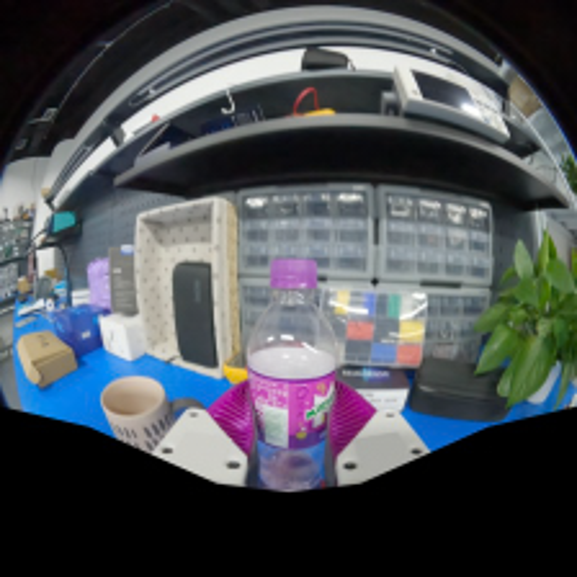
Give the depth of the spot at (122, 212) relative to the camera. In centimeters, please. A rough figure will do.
78 cm.
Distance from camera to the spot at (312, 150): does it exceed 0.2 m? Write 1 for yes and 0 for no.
1
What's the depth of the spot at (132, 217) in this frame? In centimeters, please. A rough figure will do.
76 cm.
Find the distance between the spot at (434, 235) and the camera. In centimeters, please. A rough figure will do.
36 cm.
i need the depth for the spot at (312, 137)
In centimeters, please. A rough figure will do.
31 cm.
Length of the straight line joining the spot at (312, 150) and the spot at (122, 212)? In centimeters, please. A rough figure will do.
92 cm.
